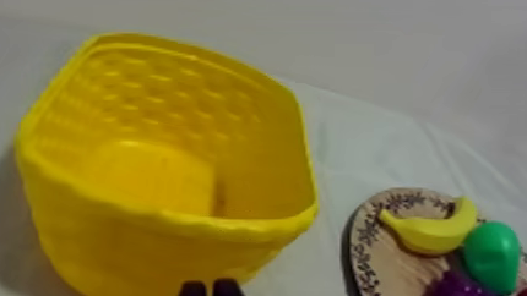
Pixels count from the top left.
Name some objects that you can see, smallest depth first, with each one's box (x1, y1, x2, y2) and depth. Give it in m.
- green toy fruit: [463, 221, 521, 296]; 0.422 m
- yellow toy banana: [380, 197, 477, 256]; 0.447 m

